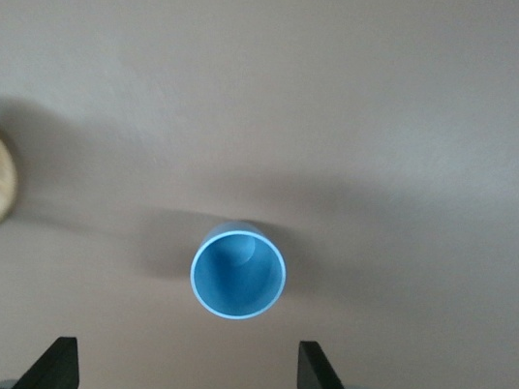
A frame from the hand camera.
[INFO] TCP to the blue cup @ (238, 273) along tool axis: 23.9 cm
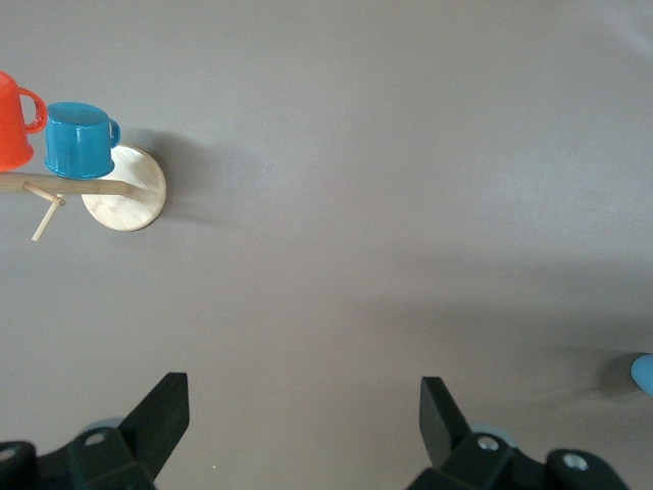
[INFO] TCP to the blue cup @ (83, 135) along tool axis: 30.0 cm
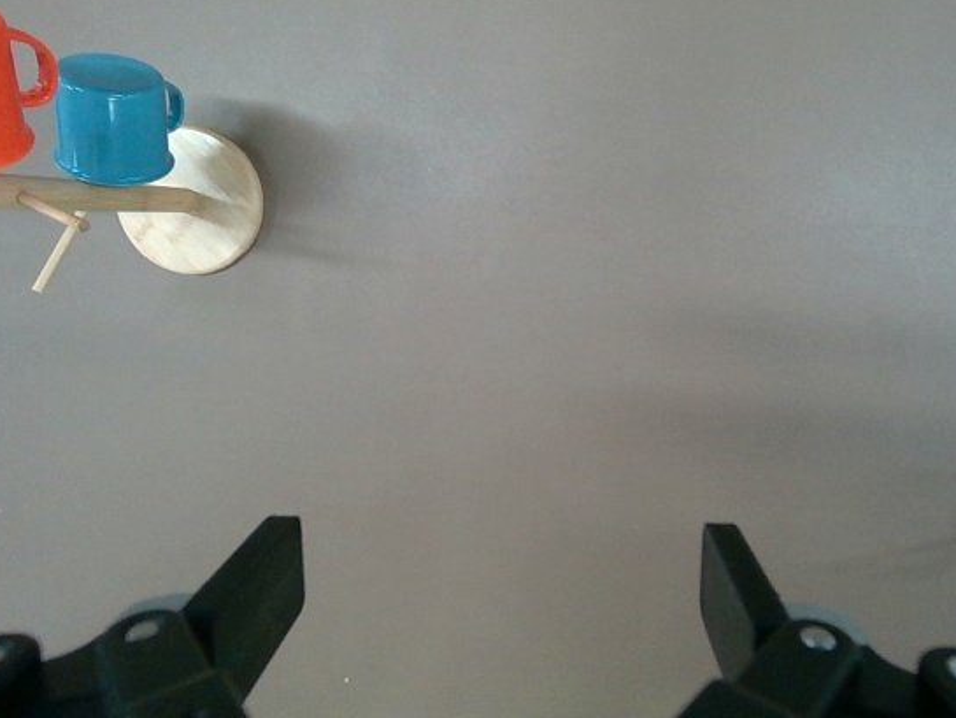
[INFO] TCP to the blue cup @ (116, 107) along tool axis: 29.9 cm
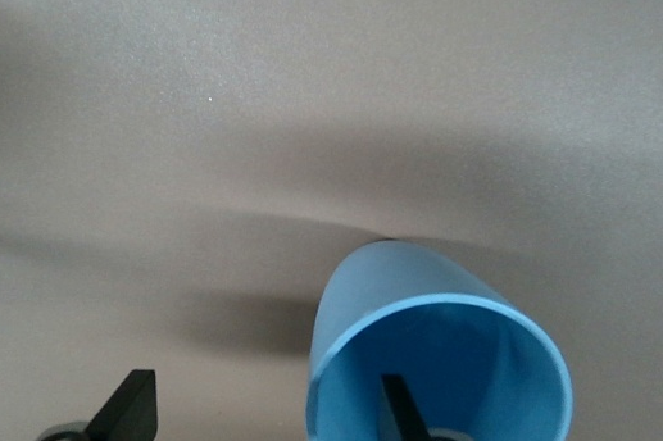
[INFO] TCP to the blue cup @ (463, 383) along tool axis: 4.3 cm
